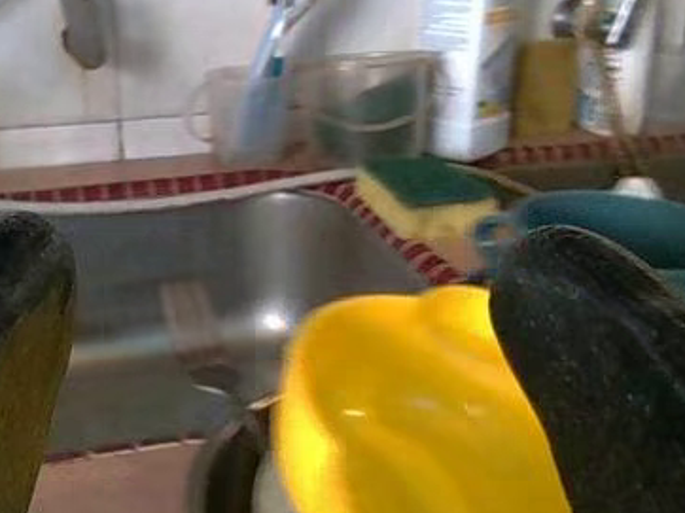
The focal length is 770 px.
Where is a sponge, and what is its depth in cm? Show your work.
Pixel: (424, 199)
Endpoints: (362, 198), (494, 198)
Size in the image = 494 - 362 = 132 px
Real size ≈ 9.4 cm
Depth = focal length · real size / size in the image = 770 · 9.4 / 132 = 54.8 cm
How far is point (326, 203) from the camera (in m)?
0.62
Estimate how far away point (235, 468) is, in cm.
27.7
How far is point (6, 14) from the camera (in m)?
0.64
